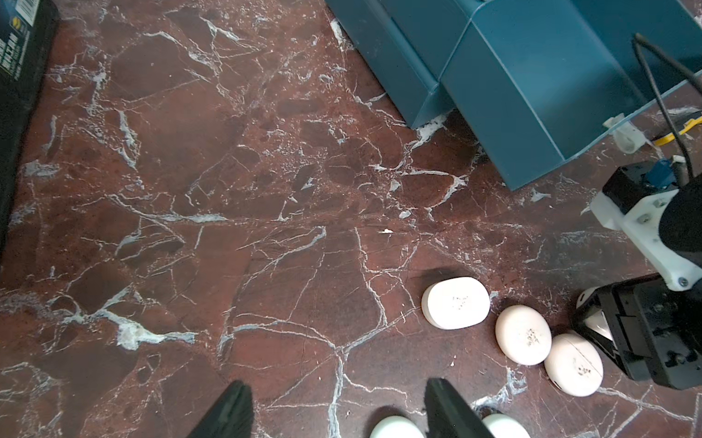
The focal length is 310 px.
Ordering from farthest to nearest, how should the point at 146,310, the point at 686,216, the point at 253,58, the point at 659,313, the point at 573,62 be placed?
1. the point at 253,58
2. the point at 573,62
3. the point at 146,310
4. the point at 659,313
5. the point at 686,216

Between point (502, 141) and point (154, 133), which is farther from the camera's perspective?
point (154, 133)

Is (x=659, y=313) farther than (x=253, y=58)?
No

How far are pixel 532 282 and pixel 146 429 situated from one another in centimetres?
37.7

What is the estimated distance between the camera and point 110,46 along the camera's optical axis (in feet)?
1.103

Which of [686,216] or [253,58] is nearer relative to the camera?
[686,216]

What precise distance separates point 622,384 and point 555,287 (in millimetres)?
100

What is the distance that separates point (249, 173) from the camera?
31.9 cm

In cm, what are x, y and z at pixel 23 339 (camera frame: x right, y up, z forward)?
(-27.9, -9.6, 25.1)

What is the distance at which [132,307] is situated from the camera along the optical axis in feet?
0.885

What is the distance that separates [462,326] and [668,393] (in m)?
0.223

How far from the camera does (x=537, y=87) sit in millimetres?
293

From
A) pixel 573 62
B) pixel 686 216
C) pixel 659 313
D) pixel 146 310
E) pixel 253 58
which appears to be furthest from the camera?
pixel 253 58

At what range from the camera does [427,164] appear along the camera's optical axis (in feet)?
1.148

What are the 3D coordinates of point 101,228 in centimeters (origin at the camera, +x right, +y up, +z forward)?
(-23.7, -0.8, 28.4)

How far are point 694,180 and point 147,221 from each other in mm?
407

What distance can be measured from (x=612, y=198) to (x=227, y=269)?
0.340 m

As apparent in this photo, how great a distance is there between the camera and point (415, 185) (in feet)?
1.119

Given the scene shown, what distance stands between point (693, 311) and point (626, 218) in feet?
0.222

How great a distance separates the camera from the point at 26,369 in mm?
246

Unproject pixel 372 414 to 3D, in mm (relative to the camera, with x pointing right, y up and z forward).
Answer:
(18, -161, 274)

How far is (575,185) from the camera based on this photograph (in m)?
0.369

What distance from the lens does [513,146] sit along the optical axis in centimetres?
25.2
